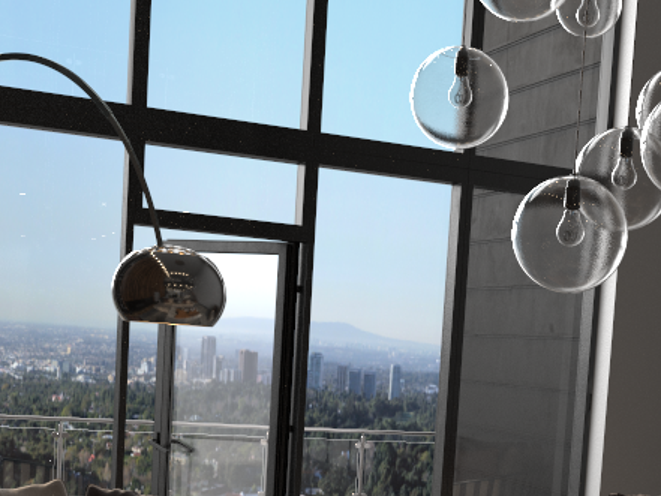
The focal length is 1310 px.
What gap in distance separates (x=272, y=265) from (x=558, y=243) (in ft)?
14.2

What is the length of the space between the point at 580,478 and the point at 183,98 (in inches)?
115

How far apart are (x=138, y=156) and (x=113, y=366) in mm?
997

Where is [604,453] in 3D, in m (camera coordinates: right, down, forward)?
(1.50, 1.11, 7.07)

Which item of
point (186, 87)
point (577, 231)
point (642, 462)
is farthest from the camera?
point (642, 462)

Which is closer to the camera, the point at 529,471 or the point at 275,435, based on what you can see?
the point at 275,435

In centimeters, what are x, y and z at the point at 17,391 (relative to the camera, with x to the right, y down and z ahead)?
(-146, 68, 634)

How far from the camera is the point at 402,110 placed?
23.2 ft

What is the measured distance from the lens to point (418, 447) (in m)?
6.99

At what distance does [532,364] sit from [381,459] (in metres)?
1.03

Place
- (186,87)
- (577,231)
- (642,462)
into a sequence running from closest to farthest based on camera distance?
(577,231)
(186,87)
(642,462)

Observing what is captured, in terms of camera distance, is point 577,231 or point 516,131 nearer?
point 577,231

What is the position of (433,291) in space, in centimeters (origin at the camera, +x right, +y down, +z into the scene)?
(55, 23, 706)

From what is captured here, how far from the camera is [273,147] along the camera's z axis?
22.0 feet

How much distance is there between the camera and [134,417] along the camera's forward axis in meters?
23.2

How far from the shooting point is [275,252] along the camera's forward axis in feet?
22.4

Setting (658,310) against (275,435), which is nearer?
(275,435)

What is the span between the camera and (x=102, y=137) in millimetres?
6502

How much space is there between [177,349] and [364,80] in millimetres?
1728

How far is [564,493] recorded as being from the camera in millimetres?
7275

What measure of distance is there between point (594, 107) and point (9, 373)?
11.3ft

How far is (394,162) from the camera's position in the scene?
6913 millimetres

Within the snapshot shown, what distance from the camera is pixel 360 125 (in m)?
6.98
